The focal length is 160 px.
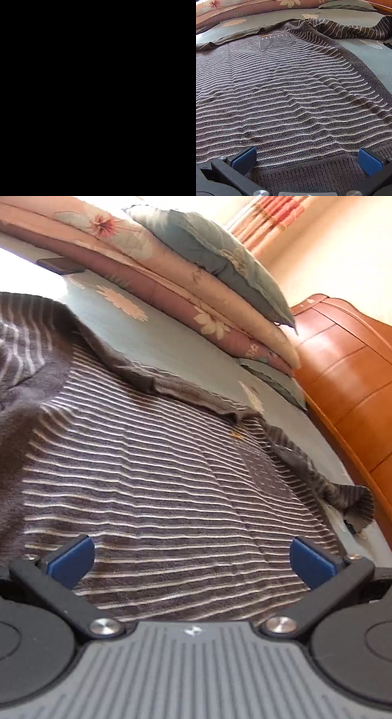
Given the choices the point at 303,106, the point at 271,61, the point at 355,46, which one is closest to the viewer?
the point at 303,106

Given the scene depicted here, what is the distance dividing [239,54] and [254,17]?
0.514 metres

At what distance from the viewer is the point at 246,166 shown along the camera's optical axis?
11.0 centimetres

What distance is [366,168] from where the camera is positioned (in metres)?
0.105

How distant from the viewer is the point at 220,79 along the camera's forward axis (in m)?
0.271

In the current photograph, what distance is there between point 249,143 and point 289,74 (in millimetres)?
135

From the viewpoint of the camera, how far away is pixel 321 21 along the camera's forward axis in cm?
41.5

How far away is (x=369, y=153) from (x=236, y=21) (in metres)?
0.874

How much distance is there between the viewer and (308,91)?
222 mm

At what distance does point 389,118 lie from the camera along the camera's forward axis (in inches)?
6.64

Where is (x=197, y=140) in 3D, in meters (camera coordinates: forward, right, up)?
(0.168, -0.124, -0.050)

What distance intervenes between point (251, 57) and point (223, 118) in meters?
0.170

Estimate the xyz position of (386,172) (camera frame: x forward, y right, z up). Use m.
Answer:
(0.064, 0.047, -0.038)

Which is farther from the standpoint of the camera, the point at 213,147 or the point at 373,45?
the point at 373,45

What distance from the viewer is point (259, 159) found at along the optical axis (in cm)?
14.6

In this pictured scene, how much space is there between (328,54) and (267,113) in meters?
0.180

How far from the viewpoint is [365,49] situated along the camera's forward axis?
1.103ft

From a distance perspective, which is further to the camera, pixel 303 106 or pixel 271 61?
pixel 271 61

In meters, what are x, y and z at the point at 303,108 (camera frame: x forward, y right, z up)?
(0.194, 0.011, -0.013)

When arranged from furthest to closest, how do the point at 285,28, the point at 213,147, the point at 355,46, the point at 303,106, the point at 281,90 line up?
the point at 285,28
the point at 355,46
the point at 281,90
the point at 303,106
the point at 213,147

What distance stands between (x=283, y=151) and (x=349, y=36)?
14.53 inches

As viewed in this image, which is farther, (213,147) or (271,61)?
(271,61)

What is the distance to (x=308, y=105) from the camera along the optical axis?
0.655ft
